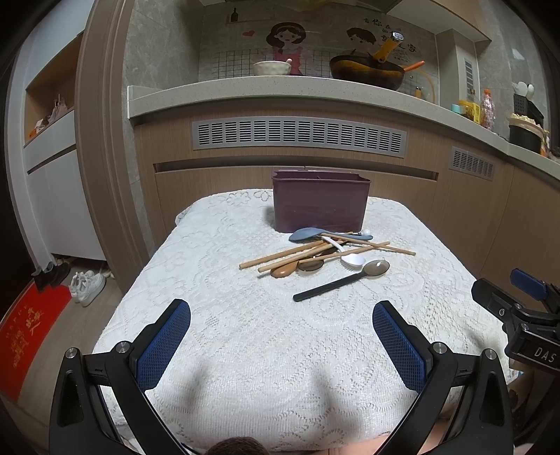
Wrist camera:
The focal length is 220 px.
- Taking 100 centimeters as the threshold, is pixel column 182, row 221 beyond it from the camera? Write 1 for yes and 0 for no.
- 0
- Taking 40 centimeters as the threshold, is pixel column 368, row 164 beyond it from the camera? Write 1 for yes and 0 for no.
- 1
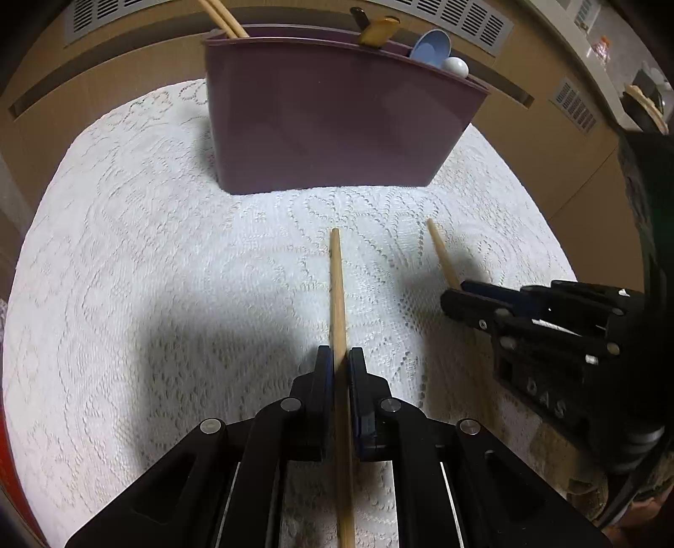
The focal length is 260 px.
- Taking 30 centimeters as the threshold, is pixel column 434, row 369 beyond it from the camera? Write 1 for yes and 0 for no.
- 0
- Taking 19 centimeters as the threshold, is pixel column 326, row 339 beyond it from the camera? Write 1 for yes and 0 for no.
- 0
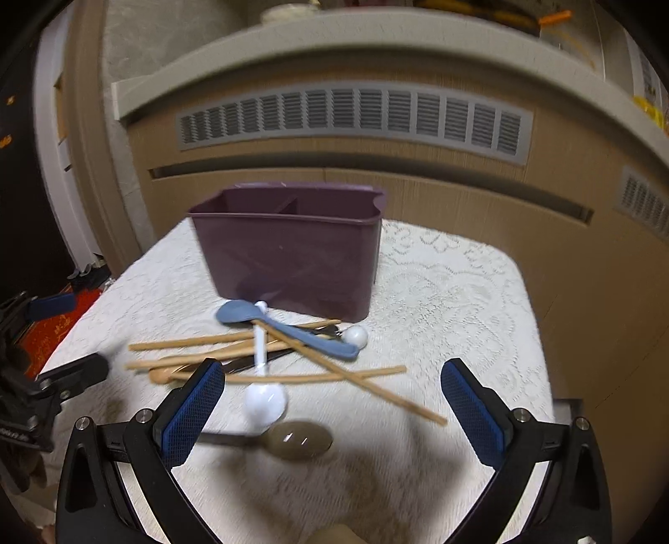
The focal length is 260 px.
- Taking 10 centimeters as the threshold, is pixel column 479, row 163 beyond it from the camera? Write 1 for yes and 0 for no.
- 1
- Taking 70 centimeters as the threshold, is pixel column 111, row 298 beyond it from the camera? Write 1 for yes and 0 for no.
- 0
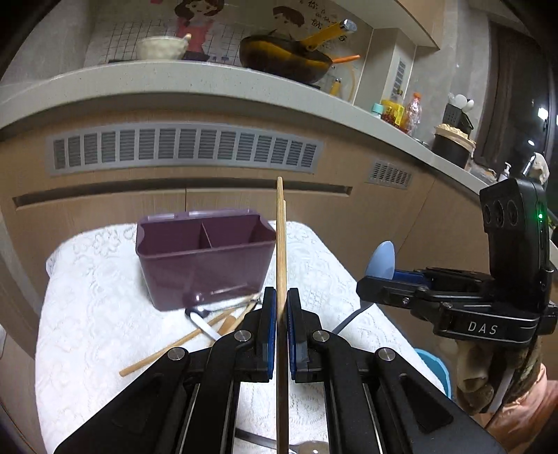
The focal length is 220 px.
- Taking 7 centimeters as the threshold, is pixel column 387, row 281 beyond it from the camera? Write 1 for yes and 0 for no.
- 1
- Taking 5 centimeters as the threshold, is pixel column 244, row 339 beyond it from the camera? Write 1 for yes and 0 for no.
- 1
